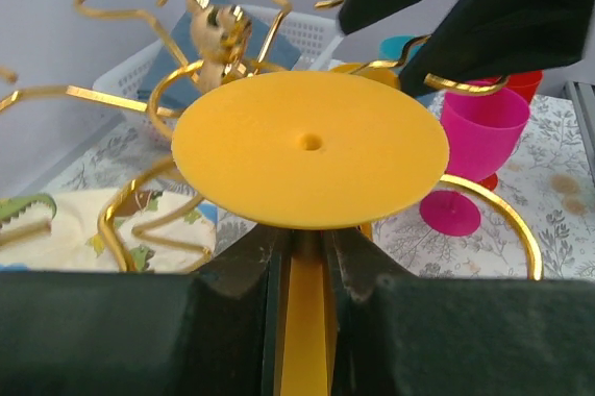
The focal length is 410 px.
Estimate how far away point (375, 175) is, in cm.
9.5
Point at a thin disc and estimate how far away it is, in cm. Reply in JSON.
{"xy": [297, 150], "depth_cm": 10.1}
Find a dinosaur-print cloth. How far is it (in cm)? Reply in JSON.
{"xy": [66, 242], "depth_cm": 41.0}
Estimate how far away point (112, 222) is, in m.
0.44
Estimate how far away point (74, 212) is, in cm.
44.4
